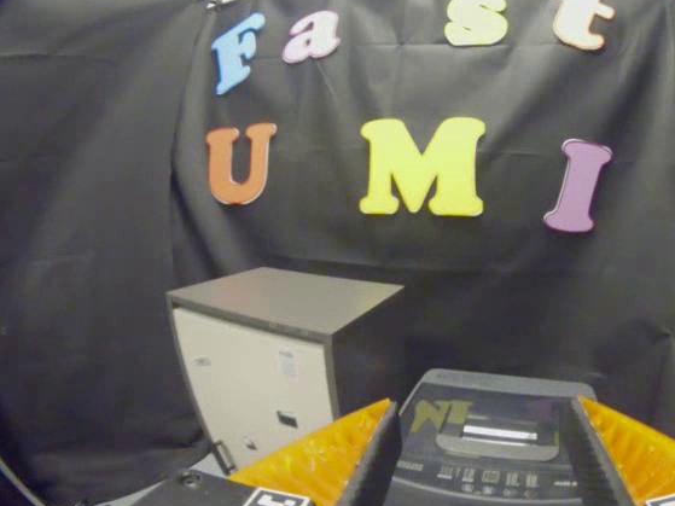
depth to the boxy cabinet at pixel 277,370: 22.8 in
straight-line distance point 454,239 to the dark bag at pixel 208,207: not in frame
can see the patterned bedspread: no
